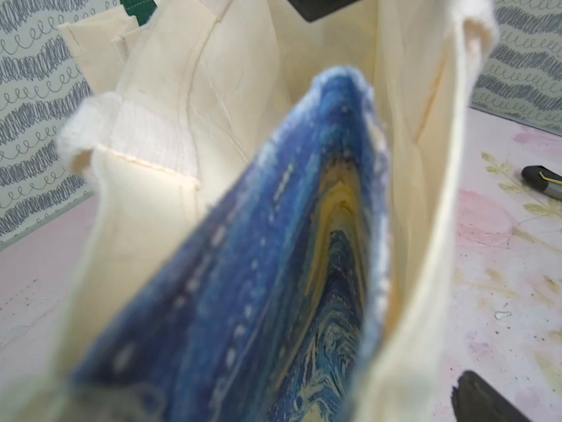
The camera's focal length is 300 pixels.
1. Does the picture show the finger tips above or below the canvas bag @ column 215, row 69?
below
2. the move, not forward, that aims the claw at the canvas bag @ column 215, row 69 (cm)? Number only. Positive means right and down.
(-6.0, -8.2)
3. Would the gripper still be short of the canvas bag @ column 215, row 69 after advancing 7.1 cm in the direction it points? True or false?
true
